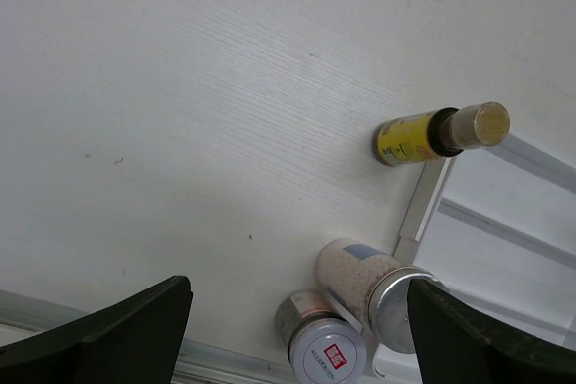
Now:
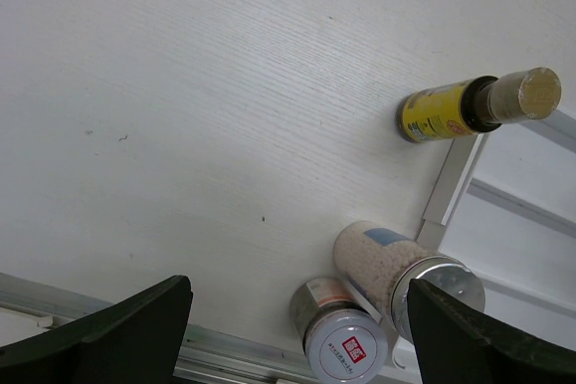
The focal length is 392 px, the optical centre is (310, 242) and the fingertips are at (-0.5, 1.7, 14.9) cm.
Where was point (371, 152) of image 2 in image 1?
[350, 174]
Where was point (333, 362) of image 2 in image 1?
[316, 369]
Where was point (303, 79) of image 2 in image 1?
[287, 108]
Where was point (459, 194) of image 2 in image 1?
[430, 212]
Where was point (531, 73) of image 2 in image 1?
[484, 106]
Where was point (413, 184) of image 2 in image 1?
[389, 204]
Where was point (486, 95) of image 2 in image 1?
[448, 124]
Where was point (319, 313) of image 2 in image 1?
[303, 323]
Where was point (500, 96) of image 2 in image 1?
[458, 126]
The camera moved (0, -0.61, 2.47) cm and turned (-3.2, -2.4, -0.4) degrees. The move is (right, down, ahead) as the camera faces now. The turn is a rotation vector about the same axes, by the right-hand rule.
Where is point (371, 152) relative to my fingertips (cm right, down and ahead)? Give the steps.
In image 1: (350, 174)
Lens distortion: small
Corrected for the turn = (350, 174) rotated by (3.2, 2.4, 0.4) degrees = (368, 151)
Disparity in x = 368 - 371 = -3 px, too small to triangulate
Estimated depth ~ 35.5 cm
Right of the camera = (x - centre x) * depth / focal length = (371 - 310) * 35.5 / 392 = 5.5 cm
Down from the camera = (y - centre y) * depth / focal length = (152 - 242) * 35.5 / 392 = -8.2 cm
From the fingertips = (right, down, depth) - fingertips = (5.5, -8.2, 35.5) - (-0.5, 1.7, 14.9) = (6.0, -9.9, 20.6) cm
Would the fingertips close on that exact spot? no
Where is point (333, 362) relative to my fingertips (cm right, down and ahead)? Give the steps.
In image 1: (316, 369)
Lens distortion: small
Corrected for the turn = (316, 369) rotated by (3.2, 2.4, 0.4) degrees = (331, 345)
Disparity in y = 345 - 362 = -17 px
Pixels from centre = 345 - 242 = 103 px
Depth = (focal length * move down - pixels from centre * move ahead) / disparity = (392 * (-0.61) - 103 * 2.47) / (-17) = (-239.12 - 254.41) / (-17) = -493.53 / (-17) = 29.0 cm
Right of the camera = (x - centre x) * depth / focal length = (333 - 310) * 29.0 / 392 = 1.7 cm
Down from the camera = (y - centre y) * depth / focal length = (362 - 242) * 29.0 / 392 = 8.9 cm
From the fingertips = (right, down, depth) - fingertips = (1.7, 8.9, 29.0) - (-0.5, 1.7, 14.9) = (2.2, 7.2, 14.1) cm
Would the fingertips close on that exact spot? no
